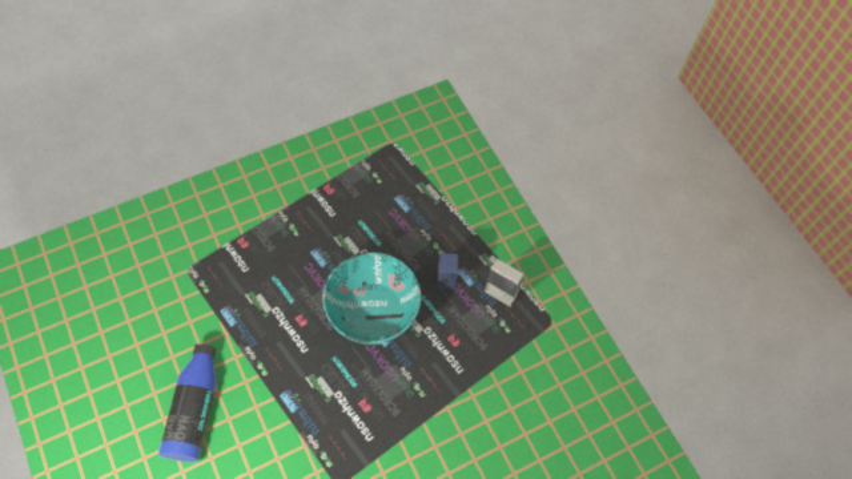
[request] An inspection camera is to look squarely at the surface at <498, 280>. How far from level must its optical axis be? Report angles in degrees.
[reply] 1
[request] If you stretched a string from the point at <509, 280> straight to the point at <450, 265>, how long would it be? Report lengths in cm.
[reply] 8.8
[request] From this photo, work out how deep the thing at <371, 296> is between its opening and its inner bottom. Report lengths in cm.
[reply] 5.2
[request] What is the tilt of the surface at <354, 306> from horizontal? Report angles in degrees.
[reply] 0
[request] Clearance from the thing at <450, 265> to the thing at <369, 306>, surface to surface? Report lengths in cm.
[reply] 3.5
